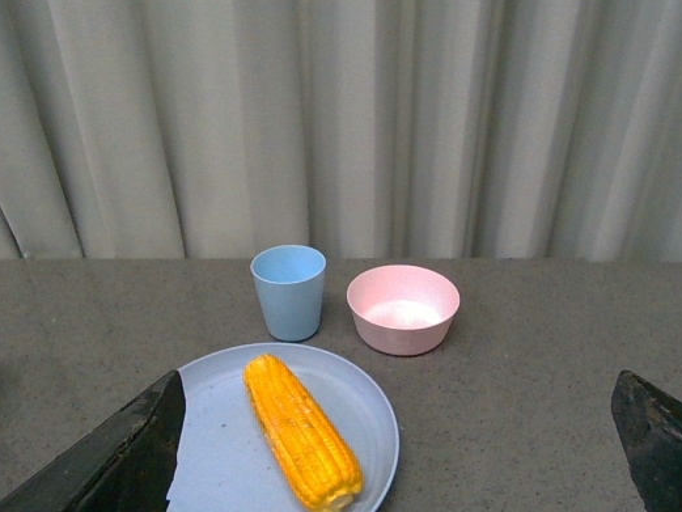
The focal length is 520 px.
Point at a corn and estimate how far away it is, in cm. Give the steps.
Location: (316, 460)
Endpoints: (272, 451), (325, 416)
Size in pixels = √((325 - 272)² + (451 - 416)²) = 64 px
True size ≈ 4.7 cm
Distance from the camera = focal length · true size / size in pixels = 520 · 4.7 / 64 = 38.2 cm
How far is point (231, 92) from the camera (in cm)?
60.0
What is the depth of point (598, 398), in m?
0.484
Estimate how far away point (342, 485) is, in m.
0.358
